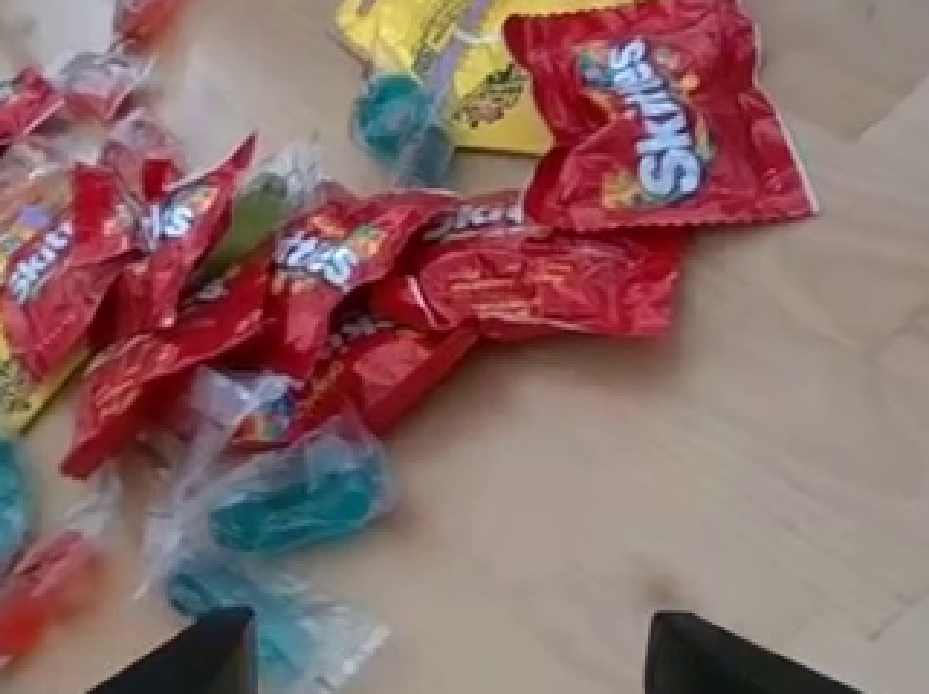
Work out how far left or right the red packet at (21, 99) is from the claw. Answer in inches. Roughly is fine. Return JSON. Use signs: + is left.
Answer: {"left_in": 7}
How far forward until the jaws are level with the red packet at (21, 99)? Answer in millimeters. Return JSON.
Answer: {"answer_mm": 361}
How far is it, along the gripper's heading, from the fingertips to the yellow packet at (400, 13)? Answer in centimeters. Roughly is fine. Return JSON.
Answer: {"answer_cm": 28}
